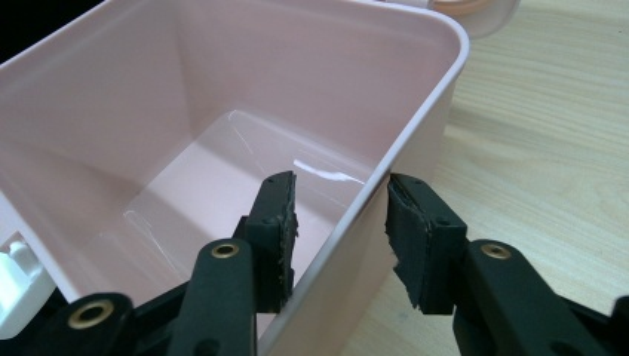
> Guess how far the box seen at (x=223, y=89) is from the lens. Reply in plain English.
28.6 centimetres.
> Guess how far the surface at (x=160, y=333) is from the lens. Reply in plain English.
6.1 centimetres.
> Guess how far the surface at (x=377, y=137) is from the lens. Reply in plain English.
22.0 centimetres.
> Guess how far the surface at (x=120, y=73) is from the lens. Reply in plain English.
22.2 centimetres.
